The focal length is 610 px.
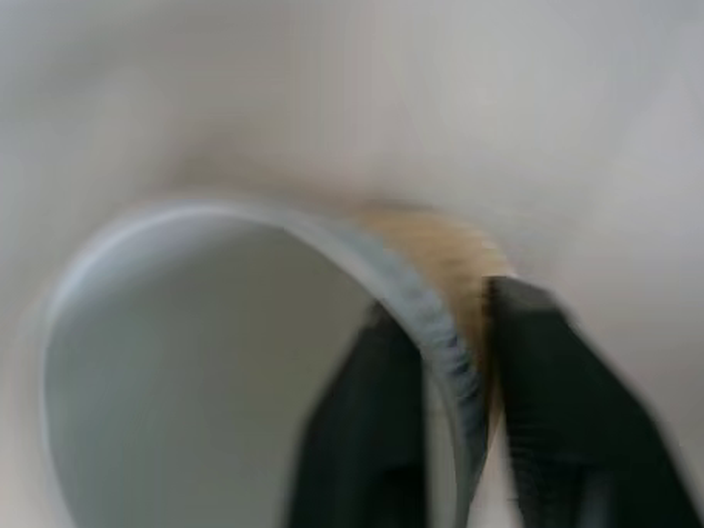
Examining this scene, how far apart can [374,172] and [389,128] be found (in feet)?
0.04

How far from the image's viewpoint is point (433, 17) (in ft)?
0.54

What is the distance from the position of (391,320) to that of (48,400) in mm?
59

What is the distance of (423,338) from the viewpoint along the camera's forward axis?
0.07 m

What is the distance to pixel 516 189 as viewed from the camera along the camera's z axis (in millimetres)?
166

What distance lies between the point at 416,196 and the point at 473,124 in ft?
0.09

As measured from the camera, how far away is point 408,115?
0.17 meters

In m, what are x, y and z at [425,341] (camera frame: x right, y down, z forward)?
(0.009, 0.009, 0.072)

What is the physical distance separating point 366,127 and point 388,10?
34 millimetres

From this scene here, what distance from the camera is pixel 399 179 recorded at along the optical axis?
17.5 cm

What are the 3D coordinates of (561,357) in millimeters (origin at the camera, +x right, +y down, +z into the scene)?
(24, 11, 69)

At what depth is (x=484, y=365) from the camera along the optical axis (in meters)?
0.08

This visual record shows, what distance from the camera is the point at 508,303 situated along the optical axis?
77 mm

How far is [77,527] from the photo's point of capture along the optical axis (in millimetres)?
95

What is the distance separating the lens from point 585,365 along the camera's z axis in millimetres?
69

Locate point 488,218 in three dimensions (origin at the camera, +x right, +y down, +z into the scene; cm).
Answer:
(3.8, -1.3, 16.9)
